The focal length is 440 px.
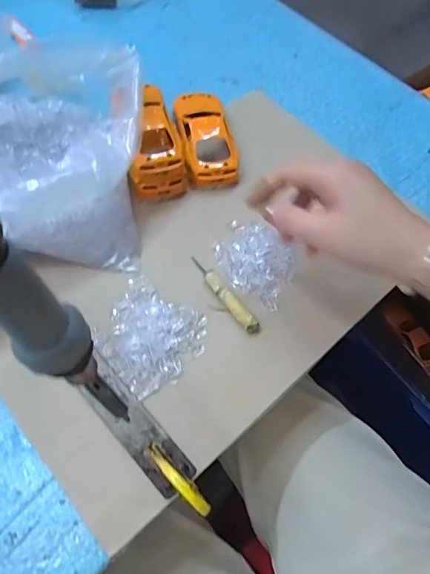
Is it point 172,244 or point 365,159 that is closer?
point 172,244

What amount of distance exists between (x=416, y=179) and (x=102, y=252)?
33.8 cm

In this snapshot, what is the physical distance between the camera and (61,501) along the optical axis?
304mm

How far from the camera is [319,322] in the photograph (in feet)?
1.246

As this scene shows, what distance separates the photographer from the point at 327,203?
0.307 m

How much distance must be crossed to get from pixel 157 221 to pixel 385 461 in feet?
1.071

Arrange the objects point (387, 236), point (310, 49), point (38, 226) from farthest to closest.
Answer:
point (310, 49) > point (38, 226) > point (387, 236)

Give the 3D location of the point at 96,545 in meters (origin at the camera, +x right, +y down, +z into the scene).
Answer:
(-0.079, 0.173, 0.294)

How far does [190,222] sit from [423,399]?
0.530 m

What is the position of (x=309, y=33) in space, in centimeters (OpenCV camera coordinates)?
(12.7, -34.0, 59.1)

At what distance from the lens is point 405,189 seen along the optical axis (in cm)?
46.5

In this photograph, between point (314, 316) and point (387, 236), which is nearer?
point (387, 236)

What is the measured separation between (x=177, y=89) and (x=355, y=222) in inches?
13.25

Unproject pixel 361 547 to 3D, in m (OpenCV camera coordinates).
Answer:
(0.131, 0.232, 0.392)

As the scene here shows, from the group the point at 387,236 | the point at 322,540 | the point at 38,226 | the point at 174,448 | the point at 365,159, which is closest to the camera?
the point at 387,236

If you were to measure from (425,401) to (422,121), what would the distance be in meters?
0.447

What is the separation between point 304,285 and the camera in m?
0.397

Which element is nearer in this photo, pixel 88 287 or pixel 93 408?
pixel 93 408

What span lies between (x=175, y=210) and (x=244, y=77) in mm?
220

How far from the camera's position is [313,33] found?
1.939ft

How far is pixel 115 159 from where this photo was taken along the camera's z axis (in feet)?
1.219

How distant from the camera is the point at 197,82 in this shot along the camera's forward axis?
0.538m

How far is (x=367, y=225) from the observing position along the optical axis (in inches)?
11.48
